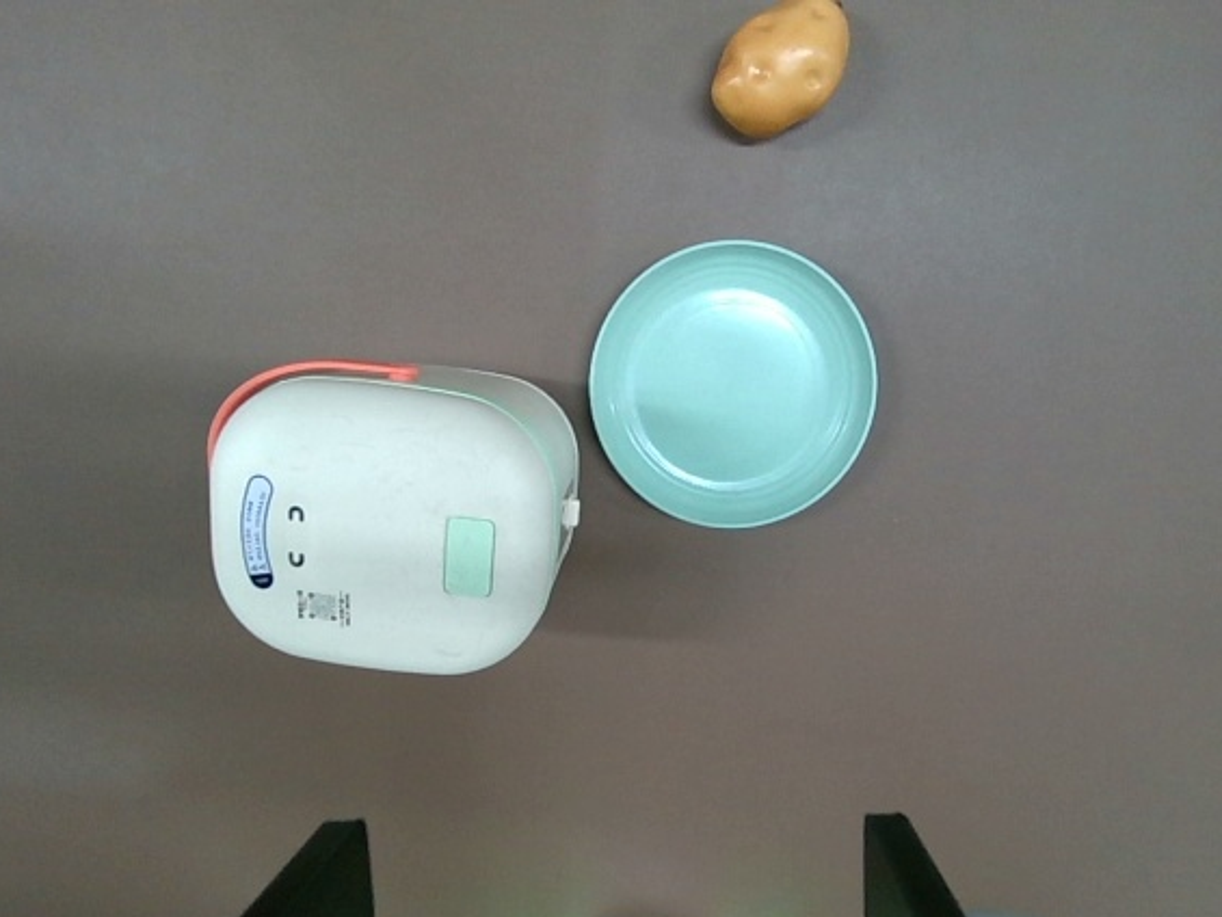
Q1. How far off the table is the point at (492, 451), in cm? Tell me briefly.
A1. Its height is 18.0 cm.

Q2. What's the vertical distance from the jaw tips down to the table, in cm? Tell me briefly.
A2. The tips are 47.2 cm up.

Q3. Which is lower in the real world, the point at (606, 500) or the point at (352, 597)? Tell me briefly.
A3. The point at (606, 500) is lower.

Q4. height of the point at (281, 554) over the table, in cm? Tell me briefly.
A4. It's 18.7 cm up.

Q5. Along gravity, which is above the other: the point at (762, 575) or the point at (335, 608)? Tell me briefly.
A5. It's the point at (335, 608).

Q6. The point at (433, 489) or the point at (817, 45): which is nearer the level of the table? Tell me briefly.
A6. It's the point at (817, 45).

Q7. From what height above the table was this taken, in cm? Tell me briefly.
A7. It's 60.8 cm up.

